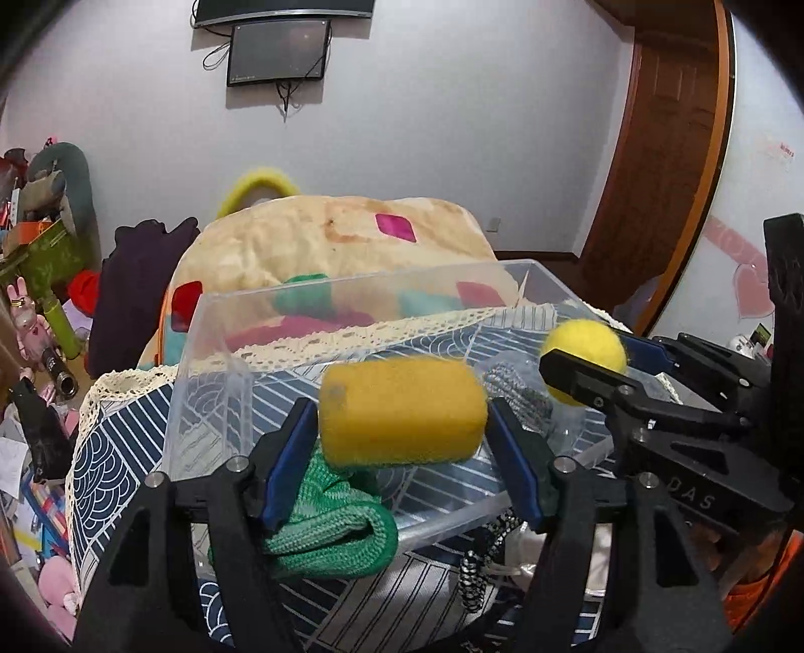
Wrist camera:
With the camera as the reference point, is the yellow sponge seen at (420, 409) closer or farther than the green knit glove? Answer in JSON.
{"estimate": "farther"}
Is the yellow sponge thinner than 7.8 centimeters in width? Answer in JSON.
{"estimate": true}
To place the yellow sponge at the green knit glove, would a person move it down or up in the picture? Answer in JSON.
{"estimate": "down"}
